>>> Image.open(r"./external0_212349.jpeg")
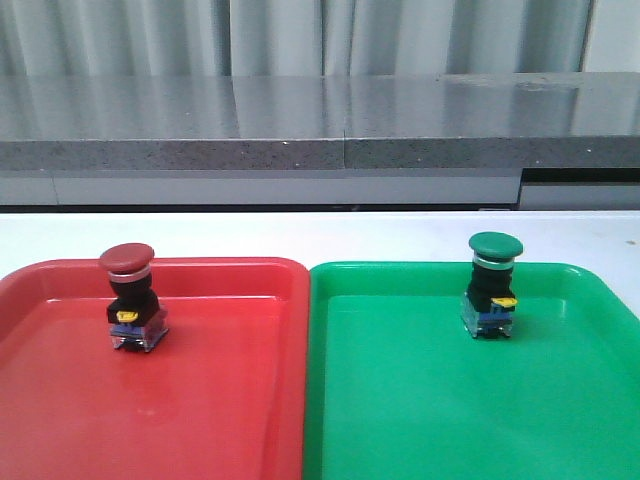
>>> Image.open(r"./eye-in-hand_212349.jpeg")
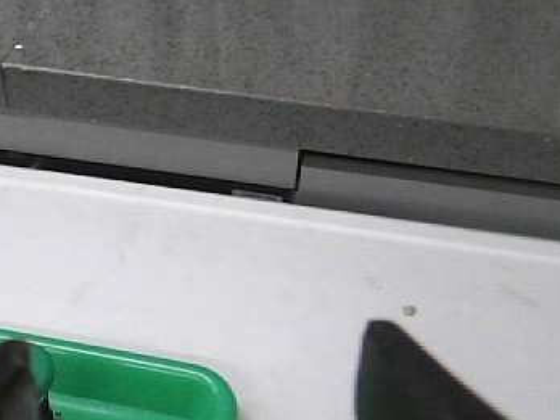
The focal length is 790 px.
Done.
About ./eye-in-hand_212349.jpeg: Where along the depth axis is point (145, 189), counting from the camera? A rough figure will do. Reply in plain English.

Point (145, 189) has a depth from the camera of 24 inches.

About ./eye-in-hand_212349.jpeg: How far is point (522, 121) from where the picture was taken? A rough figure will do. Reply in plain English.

Point (522, 121) has a depth from the camera of 22 inches.

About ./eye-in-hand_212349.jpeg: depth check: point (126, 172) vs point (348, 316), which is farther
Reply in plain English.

Of point (126, 172) and point (348, 316), the camera is farther from point (126, 172).

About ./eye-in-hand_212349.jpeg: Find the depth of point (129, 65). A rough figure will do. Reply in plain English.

The distance between the lens and point (129, 65) is 23 inches.

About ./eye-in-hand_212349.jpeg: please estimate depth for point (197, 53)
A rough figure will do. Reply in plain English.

The distance between the lens and point (197, 53) is 23 inches.

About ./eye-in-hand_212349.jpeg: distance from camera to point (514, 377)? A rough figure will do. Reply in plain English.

The distance between the lens and point (514, 377) is 20 inches.

